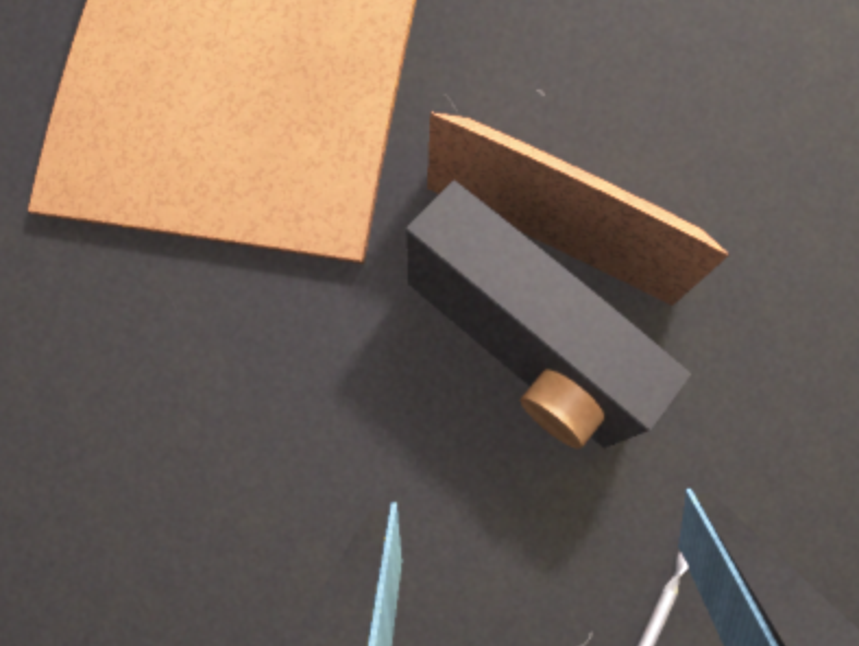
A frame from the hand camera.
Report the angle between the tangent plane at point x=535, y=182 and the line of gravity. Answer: about 0°
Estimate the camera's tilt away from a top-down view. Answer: about 16°
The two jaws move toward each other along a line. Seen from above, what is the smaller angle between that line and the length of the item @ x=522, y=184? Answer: about 27°
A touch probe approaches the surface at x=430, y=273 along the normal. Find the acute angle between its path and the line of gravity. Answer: about 90°
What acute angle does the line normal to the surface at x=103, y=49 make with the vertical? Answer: about 14°
